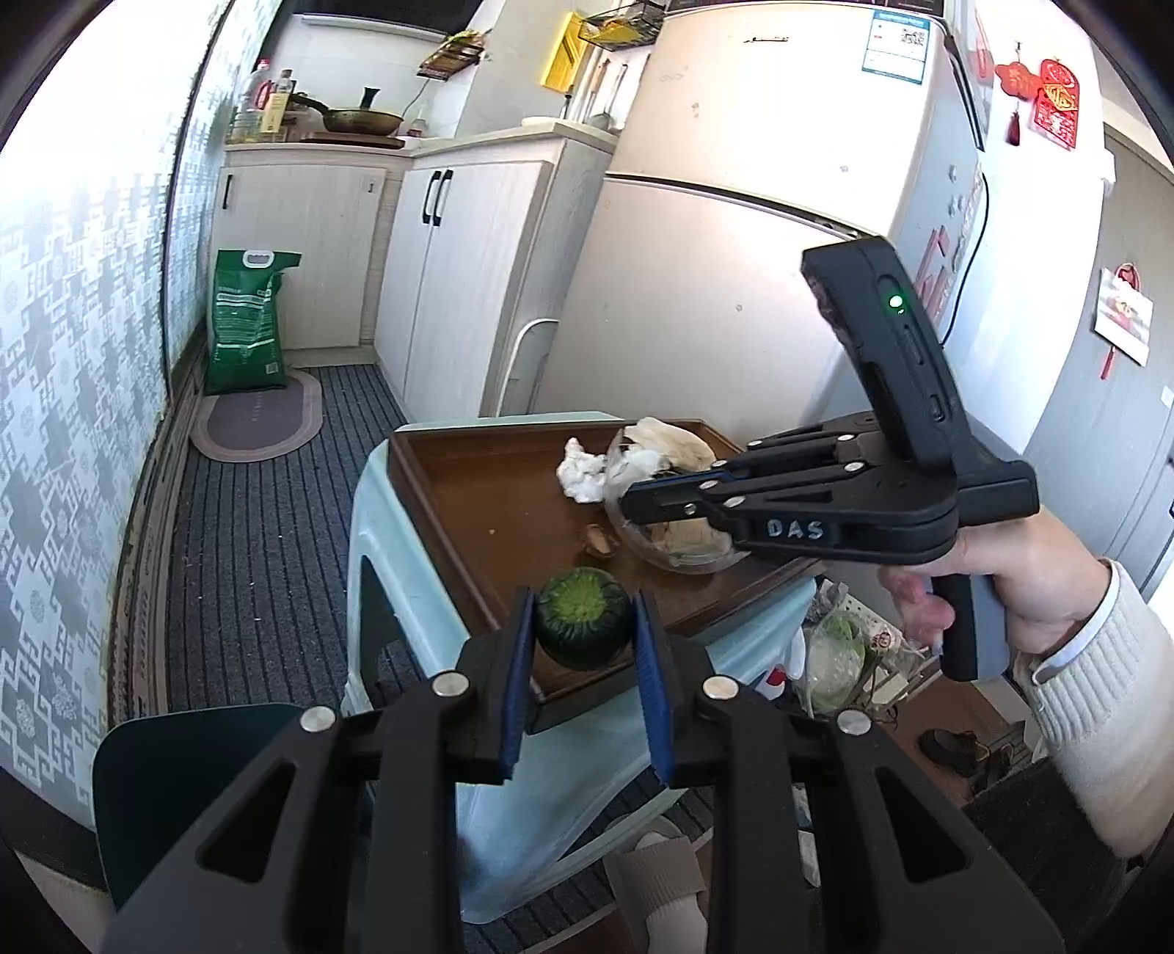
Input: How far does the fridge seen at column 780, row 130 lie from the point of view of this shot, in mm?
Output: 310 mm.
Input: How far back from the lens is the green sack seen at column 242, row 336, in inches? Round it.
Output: 37 in.
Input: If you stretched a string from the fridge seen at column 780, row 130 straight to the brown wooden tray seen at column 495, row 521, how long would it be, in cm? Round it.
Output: 45 cm.
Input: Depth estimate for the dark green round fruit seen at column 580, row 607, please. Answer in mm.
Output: 110 mm.
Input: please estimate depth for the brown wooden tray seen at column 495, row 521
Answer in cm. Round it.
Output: 23 cm.
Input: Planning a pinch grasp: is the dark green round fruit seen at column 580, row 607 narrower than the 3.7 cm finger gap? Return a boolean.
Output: True
